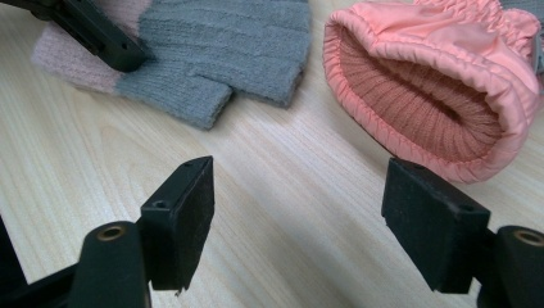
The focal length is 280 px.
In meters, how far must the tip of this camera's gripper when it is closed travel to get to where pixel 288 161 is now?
0.035

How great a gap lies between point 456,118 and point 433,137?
0.45 inches

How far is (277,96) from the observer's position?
15.7 centimetres

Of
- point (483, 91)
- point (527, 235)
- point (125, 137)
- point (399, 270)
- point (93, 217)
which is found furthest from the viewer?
point (125, 137)

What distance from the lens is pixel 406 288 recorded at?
0.115m

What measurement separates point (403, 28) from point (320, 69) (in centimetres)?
6.1

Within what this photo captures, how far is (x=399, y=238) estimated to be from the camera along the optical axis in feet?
0.287

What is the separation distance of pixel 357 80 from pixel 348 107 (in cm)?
1.4

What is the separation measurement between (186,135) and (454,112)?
0.134 meters

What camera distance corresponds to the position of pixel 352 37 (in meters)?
0.132

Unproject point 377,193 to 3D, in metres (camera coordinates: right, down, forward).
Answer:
(0.051, 0.019, 0.134)

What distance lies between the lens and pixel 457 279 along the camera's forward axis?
6.7 centimetres

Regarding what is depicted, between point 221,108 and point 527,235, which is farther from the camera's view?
point 221,108

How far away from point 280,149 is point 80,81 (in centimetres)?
13.9

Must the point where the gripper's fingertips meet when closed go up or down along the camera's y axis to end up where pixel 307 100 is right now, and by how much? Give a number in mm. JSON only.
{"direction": "up", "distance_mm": 37}

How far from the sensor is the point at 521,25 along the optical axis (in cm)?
11.8

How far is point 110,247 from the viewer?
0.192 feet

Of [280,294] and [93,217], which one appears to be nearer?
[280,294]

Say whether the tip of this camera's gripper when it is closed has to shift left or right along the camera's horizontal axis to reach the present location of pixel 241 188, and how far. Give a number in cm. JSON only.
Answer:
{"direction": "left", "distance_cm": 2.4}

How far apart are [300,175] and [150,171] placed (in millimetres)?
83

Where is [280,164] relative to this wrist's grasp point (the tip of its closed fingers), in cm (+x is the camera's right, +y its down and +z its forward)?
(-0.4, -0.1, 3.4)

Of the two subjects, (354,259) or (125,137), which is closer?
(354,259)

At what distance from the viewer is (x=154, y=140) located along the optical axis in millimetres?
163

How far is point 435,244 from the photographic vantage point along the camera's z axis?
70mm

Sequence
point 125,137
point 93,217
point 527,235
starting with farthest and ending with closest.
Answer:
point 125,137
point 93,217
point 527,235

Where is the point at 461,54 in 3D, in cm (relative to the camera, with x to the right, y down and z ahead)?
(6.8, -3.6, 9.9)

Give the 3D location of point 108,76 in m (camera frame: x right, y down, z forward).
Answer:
(-0.103, -0.049, 0.175)
